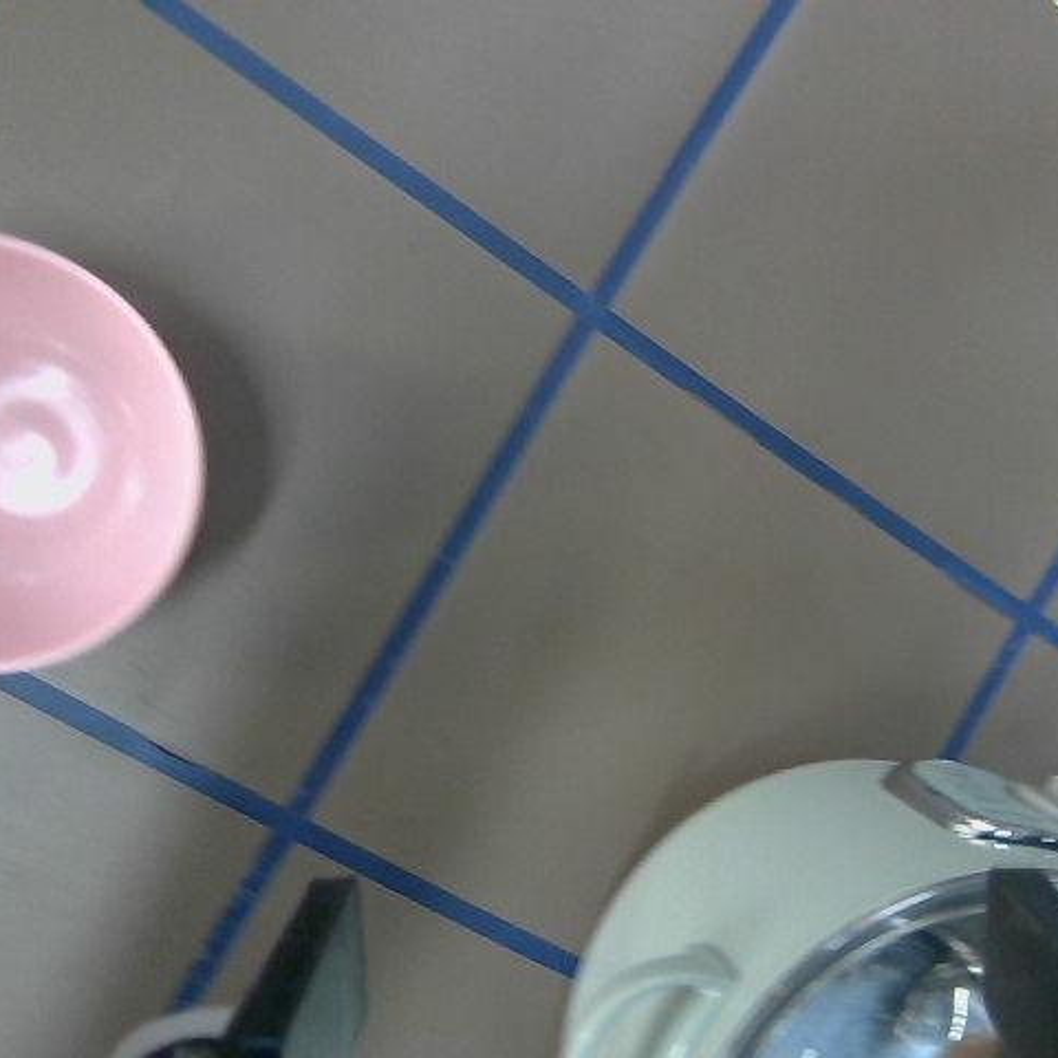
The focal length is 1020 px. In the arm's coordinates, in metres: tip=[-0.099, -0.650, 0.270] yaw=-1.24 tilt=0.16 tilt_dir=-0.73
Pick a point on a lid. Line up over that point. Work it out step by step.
Lid: at (891, 990)
Going straight down, the gripper lands at: (529, 652)
Gap right in the image ~ 0.120 m
Gap up in the image ~ -0.112 m
Image right, in the arm's axes = (cos(yaw), sin(yaw)) = (cos(-1.24), sin(-1.24)) = (0.325, -0.946)
Image up, in the arm's axes = (-sin(yaw), cos(yaw)) = (0.946, 0.325)
Move = gap right * image right + gap up * image up = 0.120 * (0.325, -0.946) + (-0.112) * (0.946, 0.325) = (-0.067, -0.150) m
Target = tip + move = (-0.099, -0.650) + (-0.067, -0.150) = (-0.166, -0.800) m
Distance to move = sqrt((-0.067)**2 + (-0.150)**2) = 0.164 m
Lined up to begin with (within 0.02 m)? 0.164 >= 0.02, so no
